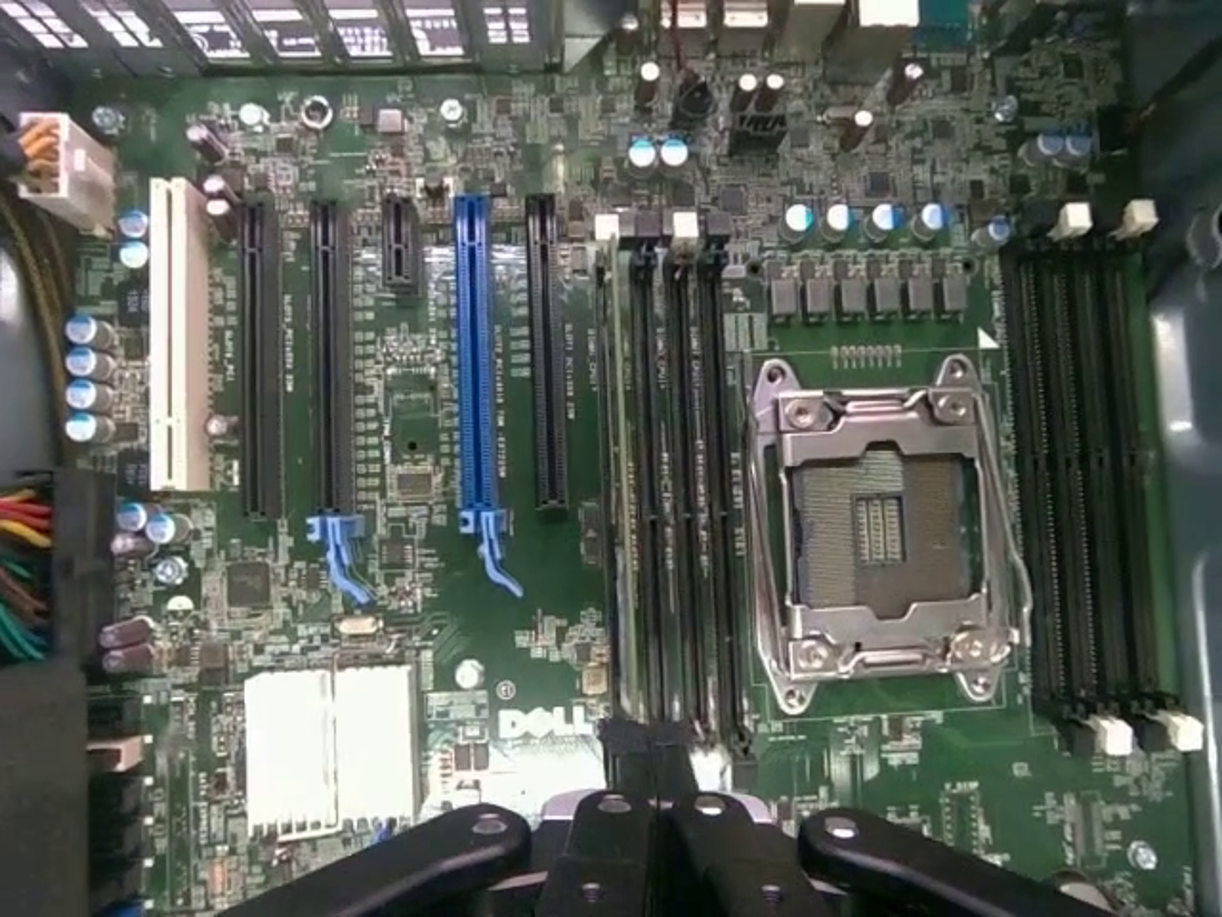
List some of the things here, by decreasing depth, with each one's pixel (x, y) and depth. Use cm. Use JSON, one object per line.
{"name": "cylindrical capacitor", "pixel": [928, 220], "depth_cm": 22.0}
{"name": "cylindrical capacitor", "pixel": [881, 224], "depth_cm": 21.9}
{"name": "cylindrical capacitor", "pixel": [907, 77], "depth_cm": 21.9}
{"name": "cylindrical capacitor", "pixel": [858, 127], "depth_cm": 21.8}
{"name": "cylindrical capacitor", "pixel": [646, 88], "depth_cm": 21.8}
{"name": "cylindrical capacitor", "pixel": [835, 226], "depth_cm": 21.8}
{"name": "black memory slot", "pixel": [545, 304], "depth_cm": 21.7}
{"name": "black expansion slot", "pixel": [260, 251], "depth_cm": 21.4}
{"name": "black memory slot", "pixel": [335, 428], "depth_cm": 21.0}
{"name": "cylindrical capacitor", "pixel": [203, 140], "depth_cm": 20.9}
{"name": "cylindrical capacitor", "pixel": [84, 329], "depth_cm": 20.6}
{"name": "cylindrical capacitor", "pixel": [83, 362], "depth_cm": 20.5}
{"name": "cylindrical capacitor", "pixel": [165, 528], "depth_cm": 20.5}
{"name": "cylindrical capacitor", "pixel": [81, 394], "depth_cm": 20.5}
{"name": "cylindrical capacitor", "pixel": [138, 629], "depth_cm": 20.4}
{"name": "cylindrical capacitor", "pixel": [83, 426], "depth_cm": 20.4}
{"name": "white plastic connector", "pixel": [178, 222], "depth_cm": 20.4}
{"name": "blue expansion slot", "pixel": [482, 516], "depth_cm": 20.2}
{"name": "green computer motherboard", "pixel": [325, 535], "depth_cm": 20.1}
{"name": "white plastic connector", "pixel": [81, 190], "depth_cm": 20.0}

